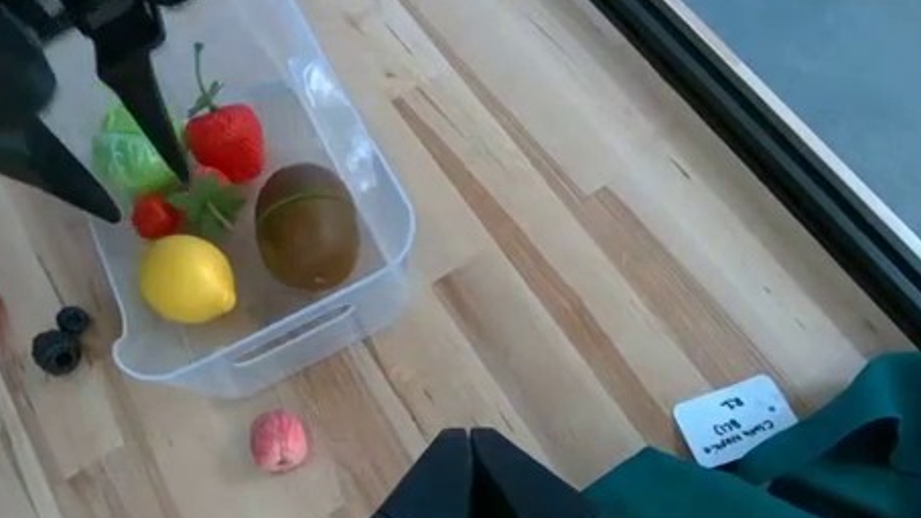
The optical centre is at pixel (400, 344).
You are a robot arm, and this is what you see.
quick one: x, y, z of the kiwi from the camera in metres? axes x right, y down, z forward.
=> -0.050, -0.063, 0.333
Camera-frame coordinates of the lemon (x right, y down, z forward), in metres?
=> -0.113, -0.037, 0.335
